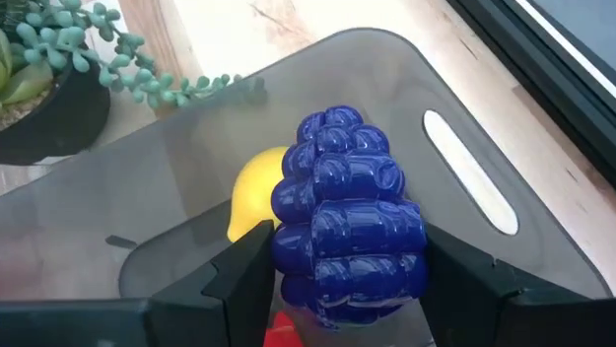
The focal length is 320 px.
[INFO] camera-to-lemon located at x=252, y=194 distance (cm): 15.2
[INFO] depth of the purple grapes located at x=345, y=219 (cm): 7.9
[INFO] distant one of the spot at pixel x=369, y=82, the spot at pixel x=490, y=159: spot at pixel x=369, y=82
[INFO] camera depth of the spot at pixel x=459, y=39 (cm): 22.1
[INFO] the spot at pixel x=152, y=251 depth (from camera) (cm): 19.2
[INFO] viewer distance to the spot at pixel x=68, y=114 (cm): 18.6
